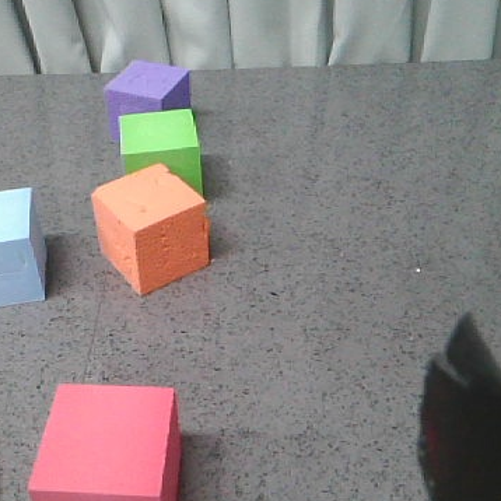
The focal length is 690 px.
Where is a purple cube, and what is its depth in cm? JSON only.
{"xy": [144, 87], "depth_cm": 61.9}
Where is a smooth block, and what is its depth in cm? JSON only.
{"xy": [107, 465], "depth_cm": 32.4}
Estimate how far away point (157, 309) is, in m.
0.485
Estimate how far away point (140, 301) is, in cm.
49.3
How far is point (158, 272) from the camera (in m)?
0.493
